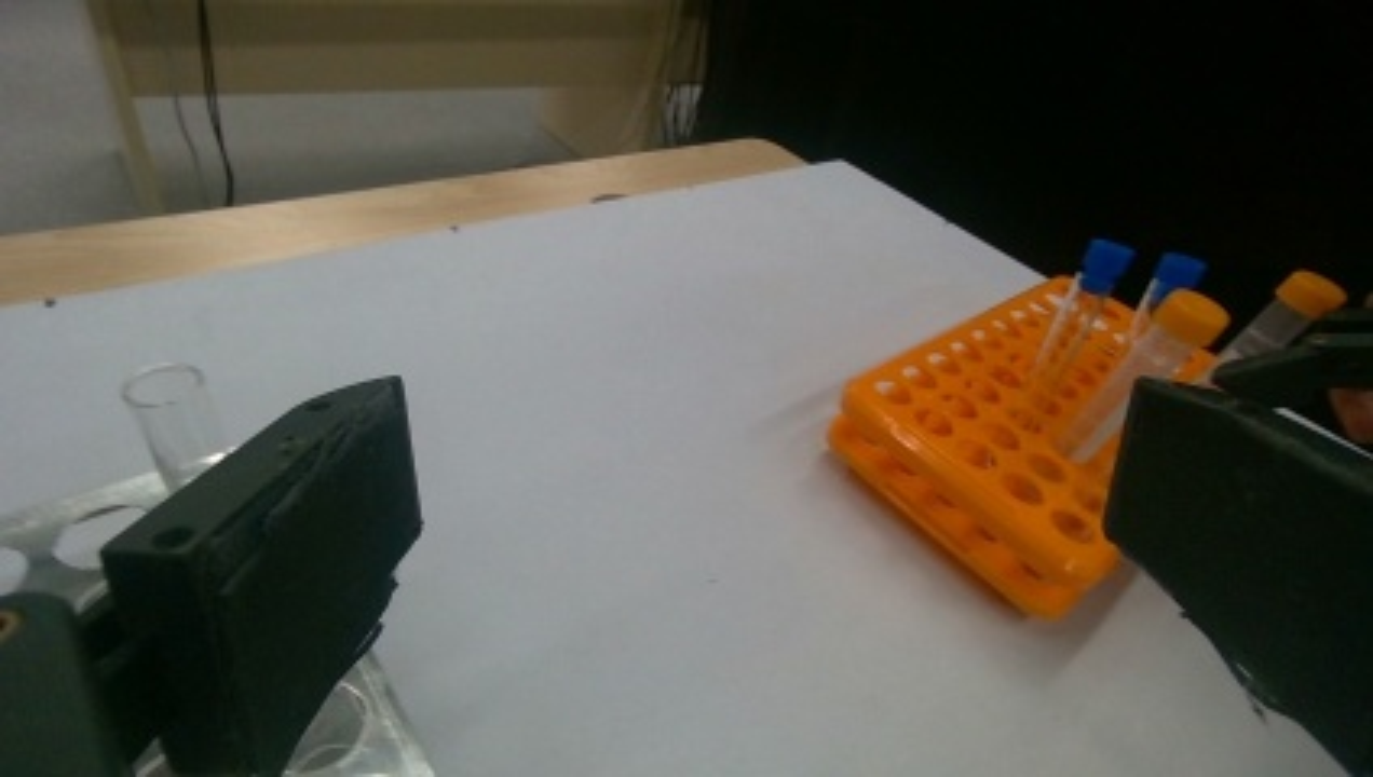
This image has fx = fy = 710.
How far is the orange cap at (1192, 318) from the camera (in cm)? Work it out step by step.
Physical span ≈ 2.0 cm
Edge pixels: (1168, 300), (1214, 335)
Span in the image = √((1214 − 1168)² + (335 − 300)²) = 58 px
Distance = focal length × physical span ÷ span in the image = 710 × 2.0 ÷ 58 = 24.5 cm
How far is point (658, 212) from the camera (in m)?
0.514
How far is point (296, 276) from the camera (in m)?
0.373
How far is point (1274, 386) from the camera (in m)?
0.269
